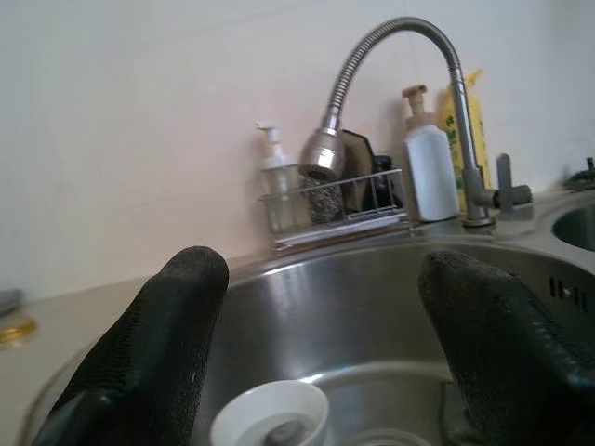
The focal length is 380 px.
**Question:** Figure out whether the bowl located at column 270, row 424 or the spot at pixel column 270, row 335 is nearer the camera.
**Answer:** The nearer one is the bowl located at column 270, row 424.

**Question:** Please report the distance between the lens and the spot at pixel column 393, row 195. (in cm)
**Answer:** Roughly 52.1 cm.

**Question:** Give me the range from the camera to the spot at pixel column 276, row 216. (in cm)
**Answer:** Roughly 55.3 cm from the viewpoint.

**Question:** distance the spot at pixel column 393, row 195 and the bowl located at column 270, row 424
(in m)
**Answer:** Approximately 0.322 m.

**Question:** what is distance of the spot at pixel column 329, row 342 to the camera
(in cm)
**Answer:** 49.3 cm from the camera.

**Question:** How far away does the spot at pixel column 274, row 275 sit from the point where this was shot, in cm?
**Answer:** It's about 49.1 cm away.

